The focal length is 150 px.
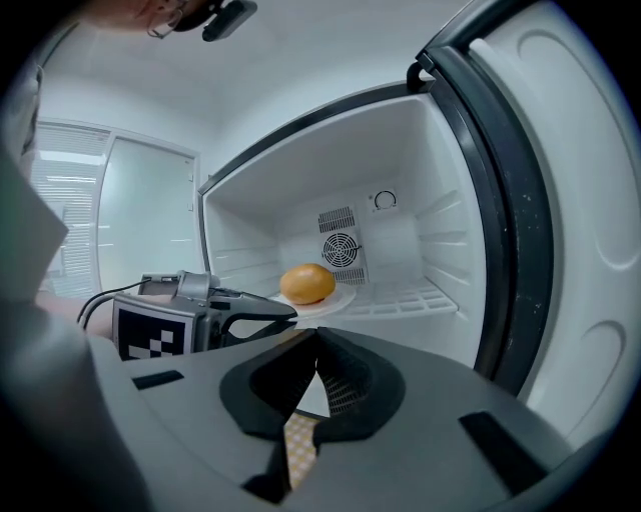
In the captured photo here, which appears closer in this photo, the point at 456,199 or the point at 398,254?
the point at 456,199

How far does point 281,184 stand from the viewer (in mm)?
262

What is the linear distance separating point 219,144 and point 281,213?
188.0 cm

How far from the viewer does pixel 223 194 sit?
9.70 inches

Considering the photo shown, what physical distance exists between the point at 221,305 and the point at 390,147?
1.005 ft

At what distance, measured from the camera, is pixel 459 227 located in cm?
12.8

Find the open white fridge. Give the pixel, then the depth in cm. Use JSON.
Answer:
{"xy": [401, 139], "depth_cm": 16.8}

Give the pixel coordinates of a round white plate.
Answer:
[345,297]

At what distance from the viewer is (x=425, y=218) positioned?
226 mm

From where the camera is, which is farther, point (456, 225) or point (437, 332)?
point (437, 332)

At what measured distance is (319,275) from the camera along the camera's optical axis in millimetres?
226

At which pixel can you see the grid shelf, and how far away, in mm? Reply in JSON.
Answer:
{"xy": [426, 297], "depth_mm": 195}

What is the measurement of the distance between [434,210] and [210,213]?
376 millimetres

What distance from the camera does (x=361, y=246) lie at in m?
0.34

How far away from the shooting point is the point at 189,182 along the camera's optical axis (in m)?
1.20

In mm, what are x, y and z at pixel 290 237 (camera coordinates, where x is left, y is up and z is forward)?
(82, 44, 408)

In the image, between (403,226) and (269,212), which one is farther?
(269,212)

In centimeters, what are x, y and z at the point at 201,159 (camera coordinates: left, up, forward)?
(133.2, 105.5, 127.3)

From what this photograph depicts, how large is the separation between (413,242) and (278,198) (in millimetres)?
305

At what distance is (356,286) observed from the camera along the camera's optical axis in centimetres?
33.5
